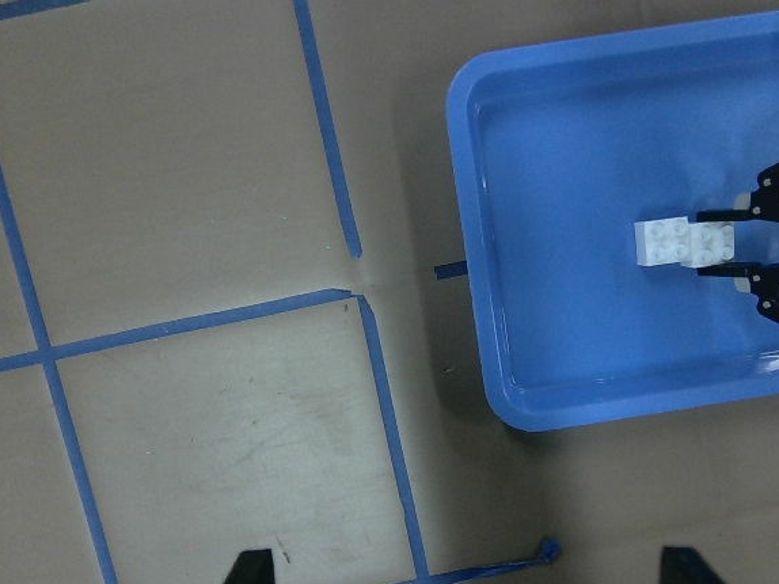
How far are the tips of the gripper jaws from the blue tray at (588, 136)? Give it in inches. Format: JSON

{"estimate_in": 14.9}

